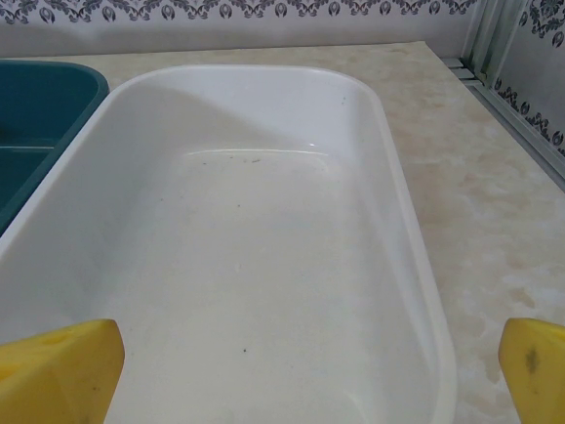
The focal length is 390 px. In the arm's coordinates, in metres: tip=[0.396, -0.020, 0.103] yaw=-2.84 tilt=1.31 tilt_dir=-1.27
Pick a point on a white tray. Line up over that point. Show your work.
White tray: at (224, 213)
Where the gripper would land: below the picture
Gap right in the picture ≈ -0.053 m
Gap up in the picture ≈ 0.129 m
Picture right, in the arm's axes = (cos(yaw), sin(yaw)) = (cos(-2.84), sin(-2.84)) = (-0.955, -0.297)
Picture up, in the arm's axes = (-sin(yaw), cos(yaw)) = (0.297, -0.955)
Move = gap right * picture right + gap up * picture up = -0.053 * (-0.955, -0.297) + 0.129 * (0.297, -0.955) = (0.089, -0.107) m
New position = tip + move = (0.396, -0.020) + (0.089, -0.107) = (0.485, -0.127) m
Distance to move = sqrt(0.089^2 + (-0.107)^2) = 0.139 m
Already lined up (within 0.02 m)? 0.139 >= 0.02, so no
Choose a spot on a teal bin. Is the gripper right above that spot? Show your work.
Teal bin: at (47, 99)
Where the gripper would land: below the picture
Gap right in the picture ≈ -0.182 m
Gap up in the picture ≈ 0.195 m
Picture right, in the arm's axes = (cos(yaw), sin(yaw)) = (cos(-2.84), sin(-2.84)) = (-0.955, -0.297)
Picture up, in the arm's axes = (-sin(yaw), cos(yaw)) = (0.297, -0.955)
Move = gap right * picture right + gap up * picture up = -0.182 * (-0.955, -0.297) + 0.195 * (0.297, -0.955) = (0.232, -0.132) m
New position = tip + move = (0.396, -0.020) + (0.232, -0.132) = (0.628, -0.152) m
Distance to move = sqrt(0.232^2 + (-0.132)^2) = 0.267 m
Lined up (within 0.02 m)? 0.267 >= 0.02, so no
